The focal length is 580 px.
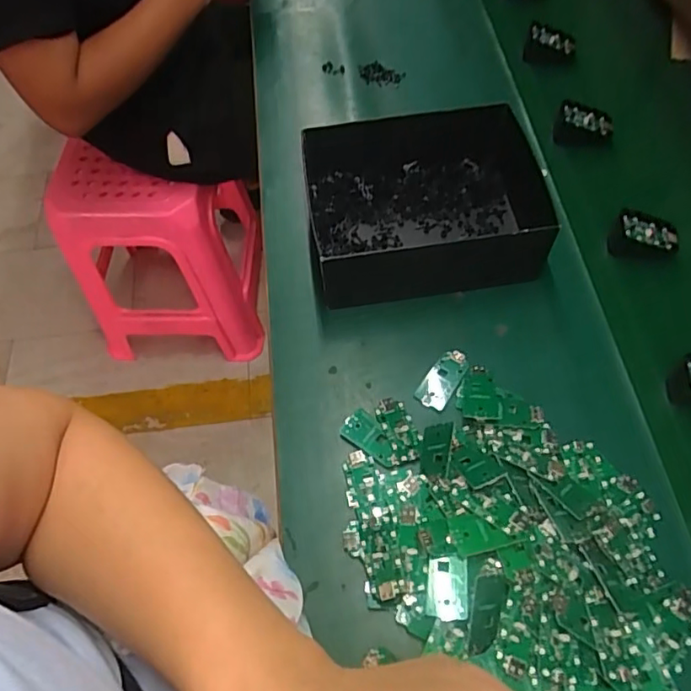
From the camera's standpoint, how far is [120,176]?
110.5 cm

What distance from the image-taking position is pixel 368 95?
80.3 centimetres

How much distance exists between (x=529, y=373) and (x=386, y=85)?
462 mm

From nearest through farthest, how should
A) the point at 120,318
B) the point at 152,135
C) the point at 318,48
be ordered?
1. the point at 318,48
2. the point at 152,135
3. the point at 120,318

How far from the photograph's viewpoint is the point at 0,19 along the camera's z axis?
3.195 feet

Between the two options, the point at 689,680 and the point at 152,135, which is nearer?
the point at 689,680

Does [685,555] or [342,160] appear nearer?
[685,555]

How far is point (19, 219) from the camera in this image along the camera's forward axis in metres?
1.643

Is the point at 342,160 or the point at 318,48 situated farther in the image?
the point at 318,48

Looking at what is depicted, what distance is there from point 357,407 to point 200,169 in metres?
0.657

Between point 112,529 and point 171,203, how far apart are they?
910 millimetres

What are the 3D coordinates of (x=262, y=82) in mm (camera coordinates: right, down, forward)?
(-121, -383, 842)

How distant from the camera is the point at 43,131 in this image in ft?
5.549

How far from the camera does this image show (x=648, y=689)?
0.438 metres

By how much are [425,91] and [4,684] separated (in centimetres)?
81.0

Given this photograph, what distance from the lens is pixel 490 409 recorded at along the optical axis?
21.32 inches

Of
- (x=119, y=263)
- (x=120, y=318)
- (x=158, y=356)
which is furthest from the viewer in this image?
(x=119, y=263)

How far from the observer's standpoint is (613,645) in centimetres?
43.4

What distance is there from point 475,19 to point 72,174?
785mm

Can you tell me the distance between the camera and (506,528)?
0.460 meters

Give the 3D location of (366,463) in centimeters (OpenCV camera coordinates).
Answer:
(2.0, 10.8, 53.4)

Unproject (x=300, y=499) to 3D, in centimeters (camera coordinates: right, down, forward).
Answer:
(-4.1, 13.9, 52.4)

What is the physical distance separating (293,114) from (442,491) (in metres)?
0.557
